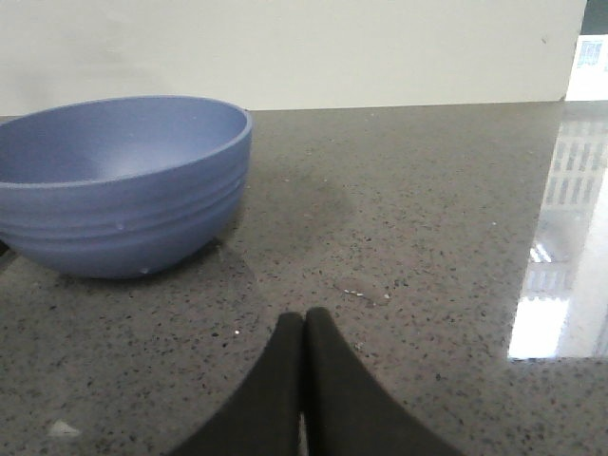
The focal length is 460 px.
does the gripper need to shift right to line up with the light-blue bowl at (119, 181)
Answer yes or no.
no
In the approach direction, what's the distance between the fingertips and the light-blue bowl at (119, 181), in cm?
8.5 cm
